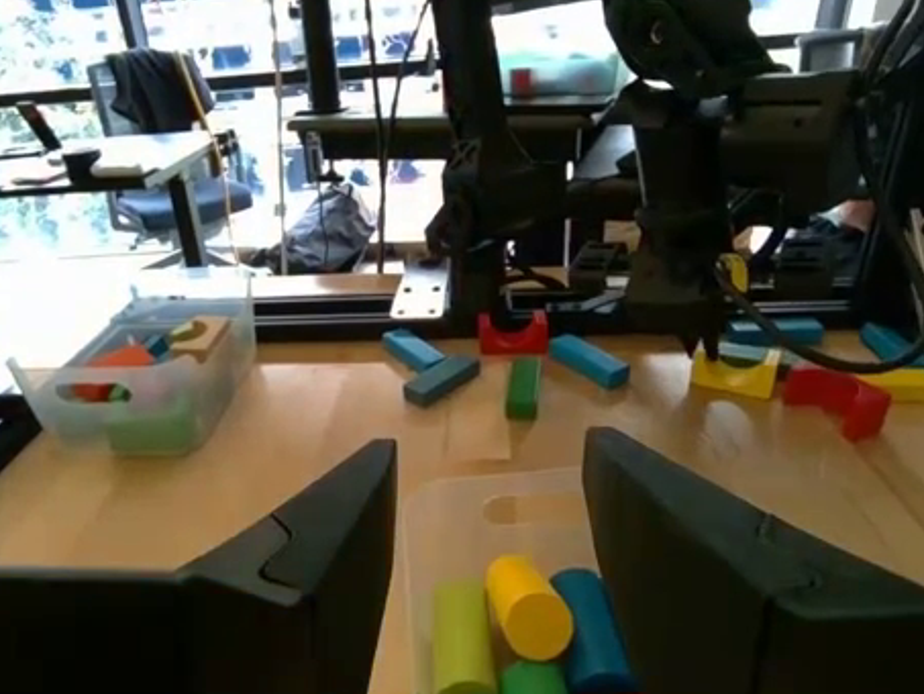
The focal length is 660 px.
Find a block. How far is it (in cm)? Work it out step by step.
Location: (586, 360)
Endpoints: (551, 339), (626, 382)
Size in the image = √((626 − 551)² + (382 − 339)²) = 86 px
Actual size ≈ 7.7 cm
Distance = focal length × actual size ÷ size in the image = 660 × 7.7 ÷ 86 = 59.1 cm
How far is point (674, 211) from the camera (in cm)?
44.5
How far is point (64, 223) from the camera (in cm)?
323.2
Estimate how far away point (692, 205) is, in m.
0.44
